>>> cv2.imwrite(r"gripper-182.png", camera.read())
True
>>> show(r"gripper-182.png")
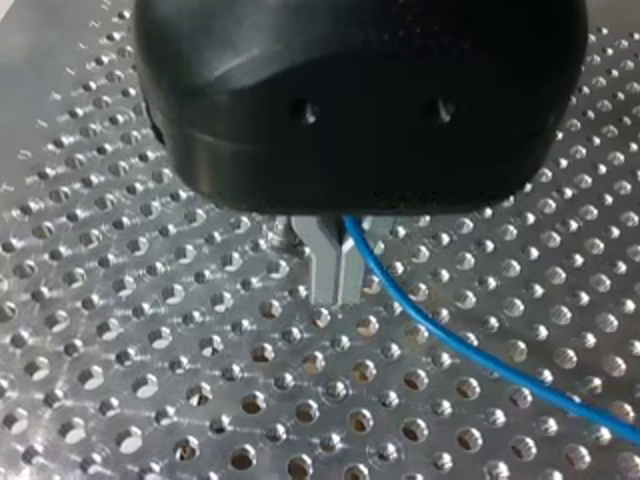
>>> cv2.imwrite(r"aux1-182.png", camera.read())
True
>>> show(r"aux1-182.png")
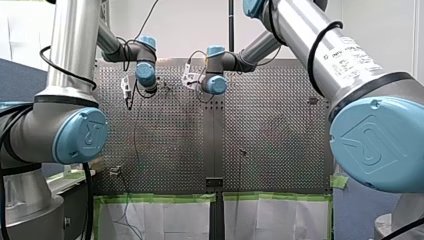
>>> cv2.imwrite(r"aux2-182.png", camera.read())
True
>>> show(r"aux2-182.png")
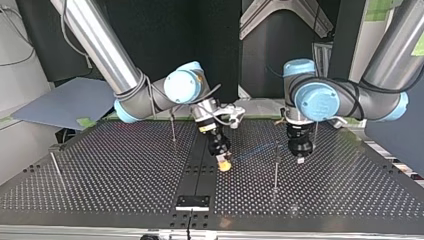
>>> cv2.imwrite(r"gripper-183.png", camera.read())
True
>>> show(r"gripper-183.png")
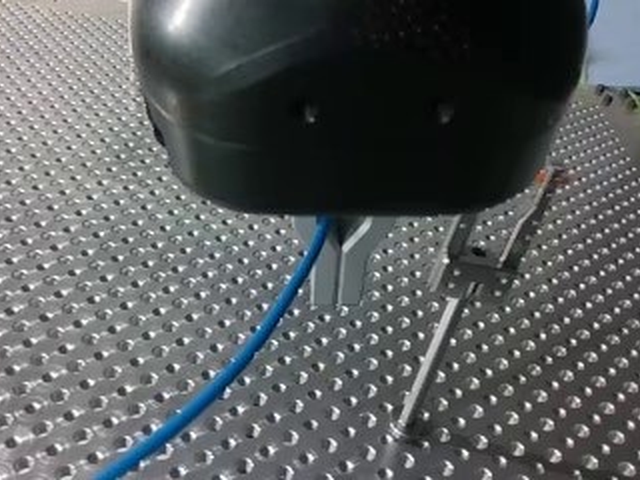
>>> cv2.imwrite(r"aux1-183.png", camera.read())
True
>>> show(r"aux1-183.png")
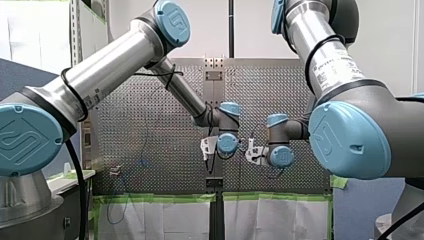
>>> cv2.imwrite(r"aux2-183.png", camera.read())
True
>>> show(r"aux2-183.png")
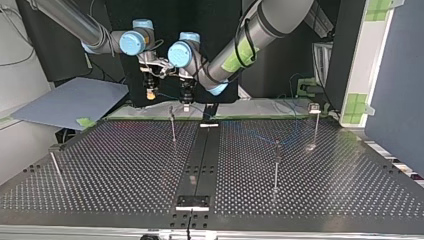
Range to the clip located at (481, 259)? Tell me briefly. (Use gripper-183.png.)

Approximately 9.7 inches.

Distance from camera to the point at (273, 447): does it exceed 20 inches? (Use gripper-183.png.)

nope

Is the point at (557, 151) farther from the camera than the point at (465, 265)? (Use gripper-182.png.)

yep

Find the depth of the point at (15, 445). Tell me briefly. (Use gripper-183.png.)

11.2 inches or so.

